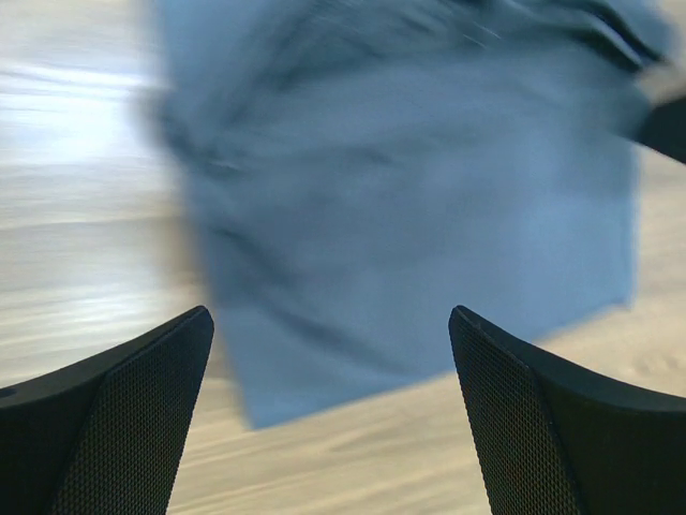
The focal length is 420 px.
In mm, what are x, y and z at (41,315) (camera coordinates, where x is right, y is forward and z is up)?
(-132, 180, -23)

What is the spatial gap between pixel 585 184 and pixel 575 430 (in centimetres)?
21.0

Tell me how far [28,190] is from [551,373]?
19.3 cm

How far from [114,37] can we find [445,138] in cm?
14.8

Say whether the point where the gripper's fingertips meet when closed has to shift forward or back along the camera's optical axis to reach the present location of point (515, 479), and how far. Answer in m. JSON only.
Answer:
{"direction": "back", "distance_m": 0.056}

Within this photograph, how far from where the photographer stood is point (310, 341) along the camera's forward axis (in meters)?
0.219

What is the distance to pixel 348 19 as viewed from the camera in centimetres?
17.9

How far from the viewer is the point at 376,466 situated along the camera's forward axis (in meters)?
0.257

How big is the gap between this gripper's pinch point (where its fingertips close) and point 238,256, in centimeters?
6.7

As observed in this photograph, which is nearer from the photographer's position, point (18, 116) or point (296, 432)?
point (18, 116)

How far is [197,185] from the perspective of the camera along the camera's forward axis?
0.181 metres

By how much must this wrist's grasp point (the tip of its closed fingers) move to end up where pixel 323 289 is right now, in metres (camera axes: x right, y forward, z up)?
(-0.005, 0.063, 0.005)

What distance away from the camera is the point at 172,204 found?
0.594 feet

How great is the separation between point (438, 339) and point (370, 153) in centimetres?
11.3

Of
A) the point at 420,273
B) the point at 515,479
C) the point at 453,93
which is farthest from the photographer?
the point at 420,273

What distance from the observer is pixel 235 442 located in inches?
8.83

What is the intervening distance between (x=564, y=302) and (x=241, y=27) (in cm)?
23.3

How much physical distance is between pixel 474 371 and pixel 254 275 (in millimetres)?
116

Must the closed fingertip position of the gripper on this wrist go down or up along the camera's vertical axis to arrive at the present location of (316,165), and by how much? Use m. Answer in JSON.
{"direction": "up", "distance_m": 0.063}

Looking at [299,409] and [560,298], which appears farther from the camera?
[560,298]

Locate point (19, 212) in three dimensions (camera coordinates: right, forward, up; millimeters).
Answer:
(-130, 166, 20)

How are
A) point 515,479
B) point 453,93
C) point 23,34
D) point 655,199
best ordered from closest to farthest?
point 515,479, point 23,34, point 453,93, point 655,199

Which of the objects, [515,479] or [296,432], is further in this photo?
[296,432]

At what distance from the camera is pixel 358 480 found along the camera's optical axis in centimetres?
25.6

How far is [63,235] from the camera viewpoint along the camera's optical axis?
173 mm

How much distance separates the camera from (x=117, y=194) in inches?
6.85

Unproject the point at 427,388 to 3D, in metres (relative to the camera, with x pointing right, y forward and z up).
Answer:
(0.049, 0.250, -0.075)
